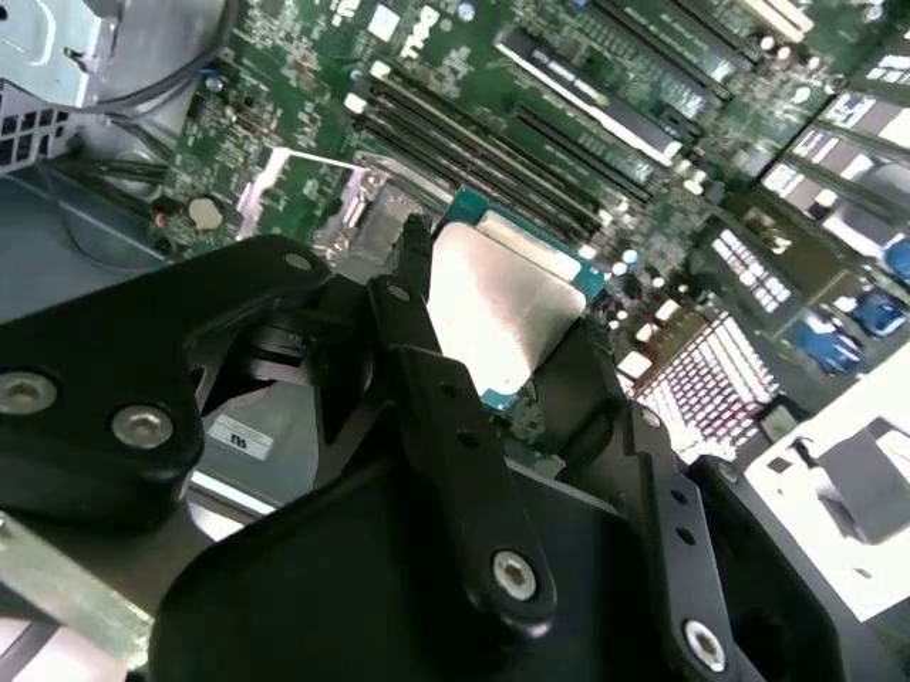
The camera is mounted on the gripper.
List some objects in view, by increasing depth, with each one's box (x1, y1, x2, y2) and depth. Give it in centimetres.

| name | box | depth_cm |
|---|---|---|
| black RAM slot | [664, 0, 764, 68] | 27.4 |
| black RAM slot | [590, 0, 732, 101] | 28.3 |
| black RAM slot | [385, 70, 599, 210] | 30.3 |
| black RAM slot | [516, 105, 650, 205] | 30.4 |
| black RAM slot | [374, 94, 600, 233] | 31.4 |
| black RAM slot | [373, 102, 592, 239] | 31.5 |
| black RAM slot | [361, 112, 590, 240] | 31.7 |
| black RAM slot | [371, 81, 601, 233] | 32.1 |
| green computer motherboard | [154, 0, 890, 273] | 34.7 |

